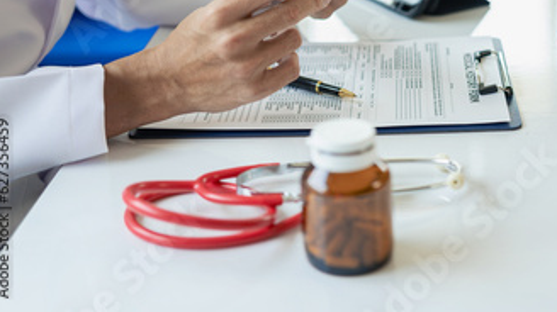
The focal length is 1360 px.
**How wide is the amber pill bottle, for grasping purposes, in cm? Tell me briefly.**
That'd be about 5.2 cm.

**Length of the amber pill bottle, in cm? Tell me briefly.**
around 9.5 cm

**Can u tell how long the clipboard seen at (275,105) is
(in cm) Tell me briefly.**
Somewhere around 30.4 cm.

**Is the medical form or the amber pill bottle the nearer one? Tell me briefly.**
Closer: the amber pill bottle

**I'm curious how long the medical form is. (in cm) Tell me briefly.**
I make the medical form about 28.8 cm.

